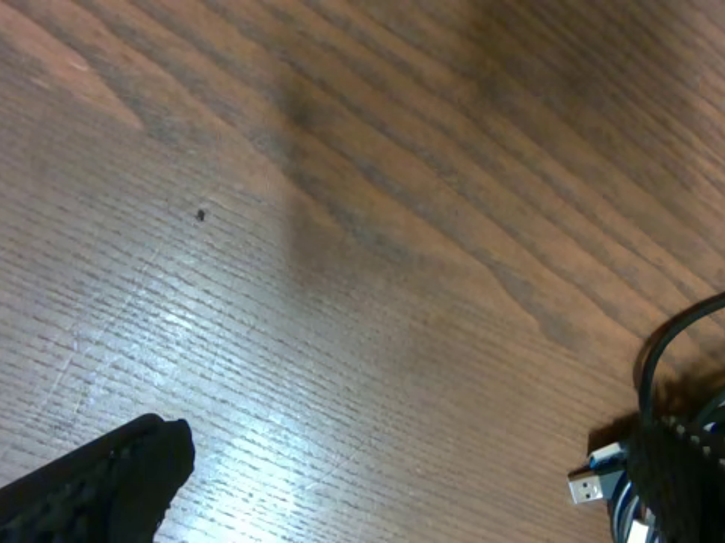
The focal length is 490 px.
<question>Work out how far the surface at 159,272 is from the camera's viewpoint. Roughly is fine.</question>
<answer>7 in</answer>
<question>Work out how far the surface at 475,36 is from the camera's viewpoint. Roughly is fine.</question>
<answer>7 in</answer>
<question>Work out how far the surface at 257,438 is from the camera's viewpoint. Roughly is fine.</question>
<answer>8 in</answer>
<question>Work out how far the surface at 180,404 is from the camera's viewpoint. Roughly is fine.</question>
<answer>7 in</answer>
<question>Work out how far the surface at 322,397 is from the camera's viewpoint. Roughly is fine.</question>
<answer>8 in</answer>
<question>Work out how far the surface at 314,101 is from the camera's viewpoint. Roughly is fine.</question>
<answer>7 in</answer>
